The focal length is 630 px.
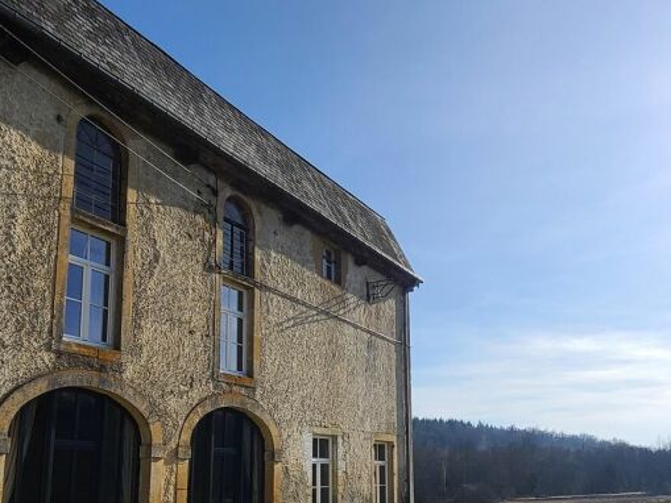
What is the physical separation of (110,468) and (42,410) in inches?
55.1

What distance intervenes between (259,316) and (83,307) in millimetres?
3763

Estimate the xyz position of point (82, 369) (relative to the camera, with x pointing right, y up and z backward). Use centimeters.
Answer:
(-367, -182, -961)

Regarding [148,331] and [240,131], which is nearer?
[148,331]

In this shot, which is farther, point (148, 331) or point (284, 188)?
point (284, 188)

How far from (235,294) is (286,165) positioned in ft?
12.5

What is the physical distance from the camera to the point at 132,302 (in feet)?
35.3

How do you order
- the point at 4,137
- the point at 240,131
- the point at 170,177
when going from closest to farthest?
the point at 4,137 → the point at 170,177 → the point at 240,131

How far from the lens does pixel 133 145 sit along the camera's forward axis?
459 inches

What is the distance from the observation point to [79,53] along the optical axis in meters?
10.8

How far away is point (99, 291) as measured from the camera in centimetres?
1060

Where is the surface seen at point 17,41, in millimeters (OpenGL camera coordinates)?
(-4368, 2760, -10274)

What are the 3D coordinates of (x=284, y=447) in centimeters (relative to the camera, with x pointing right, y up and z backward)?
(-105, -415, -1290)

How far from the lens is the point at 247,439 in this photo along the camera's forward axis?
12.4 meters

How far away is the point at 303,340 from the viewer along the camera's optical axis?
14.3 meters

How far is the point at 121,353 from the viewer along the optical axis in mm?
10254

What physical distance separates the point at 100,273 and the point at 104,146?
2.18 meters

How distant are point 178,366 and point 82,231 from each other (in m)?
2.60

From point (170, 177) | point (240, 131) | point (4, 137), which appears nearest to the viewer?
point (4, 137)

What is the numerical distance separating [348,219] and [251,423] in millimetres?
6555

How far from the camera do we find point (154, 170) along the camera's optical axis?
38.9 feet

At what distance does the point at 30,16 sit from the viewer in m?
10.4

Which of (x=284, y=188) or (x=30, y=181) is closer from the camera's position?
(x=30, y=181)
